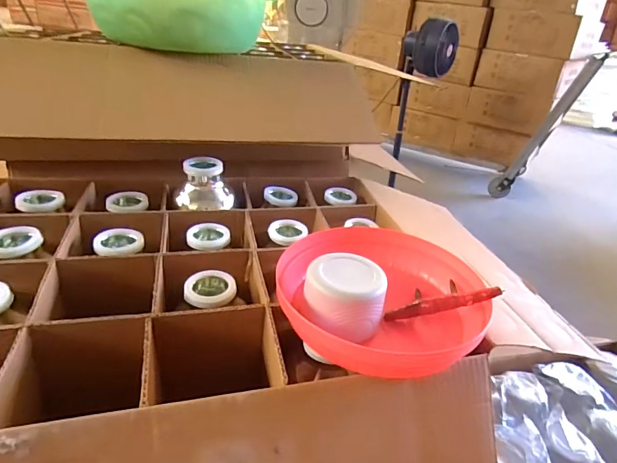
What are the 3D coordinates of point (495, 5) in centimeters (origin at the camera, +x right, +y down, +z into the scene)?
(109.7, -132.2, 236.2)

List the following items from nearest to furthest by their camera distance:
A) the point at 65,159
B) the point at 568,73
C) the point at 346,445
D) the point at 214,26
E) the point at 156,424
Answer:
the point at 156,424, the point at 346,445, the point at 214,26, the point at 65,159, the point at 568,73

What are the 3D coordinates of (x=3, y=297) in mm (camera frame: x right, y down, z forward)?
(-310, 68, 462)

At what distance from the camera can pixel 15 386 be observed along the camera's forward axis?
1.277 ft

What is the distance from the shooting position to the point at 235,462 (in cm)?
35.0

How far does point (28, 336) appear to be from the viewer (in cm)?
41.5

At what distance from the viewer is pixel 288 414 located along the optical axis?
1.206 ft

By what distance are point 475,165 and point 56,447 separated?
259.1 centimetres

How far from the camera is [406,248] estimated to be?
0.533 meters

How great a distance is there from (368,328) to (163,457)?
0.685 ft

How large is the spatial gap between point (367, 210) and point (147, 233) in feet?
1.140

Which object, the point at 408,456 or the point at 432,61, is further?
the point at 432,61

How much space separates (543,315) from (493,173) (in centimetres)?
219.6

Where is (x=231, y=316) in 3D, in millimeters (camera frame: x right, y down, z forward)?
(-83, 94, 470)

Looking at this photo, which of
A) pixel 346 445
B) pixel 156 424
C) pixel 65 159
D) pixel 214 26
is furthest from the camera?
pixel 65 159

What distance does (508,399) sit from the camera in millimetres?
801

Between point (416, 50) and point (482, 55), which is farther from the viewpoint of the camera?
point (482, 55)

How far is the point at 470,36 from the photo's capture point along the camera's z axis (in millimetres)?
2487

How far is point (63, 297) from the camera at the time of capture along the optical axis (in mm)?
528

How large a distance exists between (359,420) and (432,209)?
21.33 inches

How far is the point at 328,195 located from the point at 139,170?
45.8cm

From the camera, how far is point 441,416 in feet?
1.313

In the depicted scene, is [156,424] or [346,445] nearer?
[156,424]
